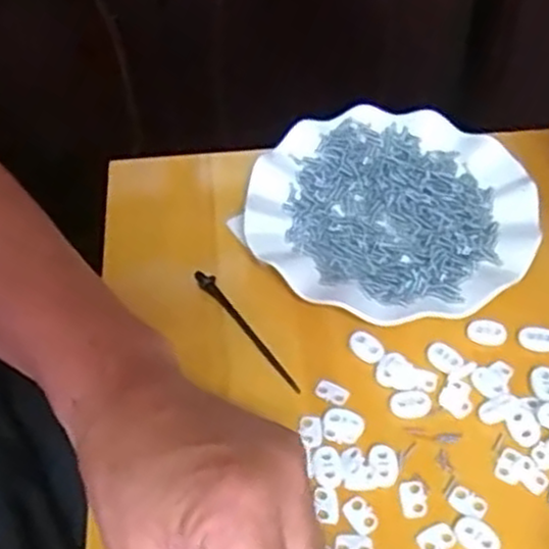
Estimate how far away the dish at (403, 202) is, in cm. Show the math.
Edge pixels: (228, 221), (540, 221)
Physical size across the line of sight ≈ 20.7 cm
Size in the image = 540 - 228 = 312 px
Focal length ≈ 760 px
Depth = focal length · physical size / size in the image = 760 · 20.7 / 312 = 50.4 cm
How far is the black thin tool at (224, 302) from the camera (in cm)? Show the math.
Edge pixels: (194, 272), (299, 388)
Physical size across the line of sight ≈ 9.5 cm
Size in the image = √((299 - 194)² + (388 - 272)²) = 156 px
Depth = focal length · physical size / size in the image = 760 · 9.5 / 156 = 46.3 cm
